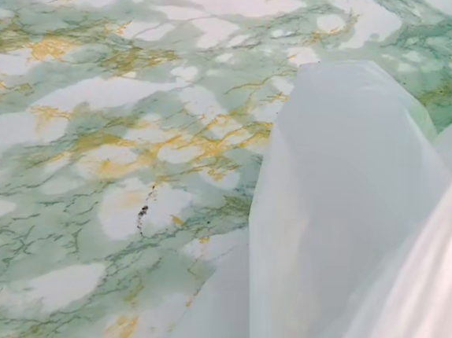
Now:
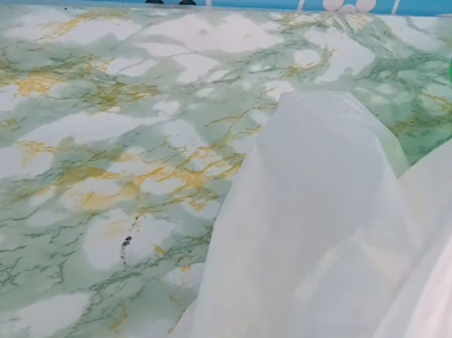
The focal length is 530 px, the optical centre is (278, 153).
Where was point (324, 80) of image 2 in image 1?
[348, 46]
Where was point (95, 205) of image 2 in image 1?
[111, 173]
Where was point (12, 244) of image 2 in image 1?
[26, 212]
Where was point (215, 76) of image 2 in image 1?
[235, 41]
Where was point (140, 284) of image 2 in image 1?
[157, 256]
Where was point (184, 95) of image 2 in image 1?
[203, 61]
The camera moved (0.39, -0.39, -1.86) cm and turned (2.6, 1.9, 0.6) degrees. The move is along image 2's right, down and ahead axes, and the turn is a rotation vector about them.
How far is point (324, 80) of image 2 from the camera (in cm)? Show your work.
Same point in image 1: (348, 46)
Lens distortion: small, but non-square pixels can throw off triangulation
Estimated depth: about 49.9 cm
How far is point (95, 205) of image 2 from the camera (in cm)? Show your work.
Same point in image 1: (111, 173)
Lens distortion: small
Without the rotation = (111, 173) rotated by (-2.6, -1.9, -0.6) degrees = (91, 199)
Shift in y = 199 - 205 = -6 px, too small to triangulate
Estimated depth: about 36.3 cm
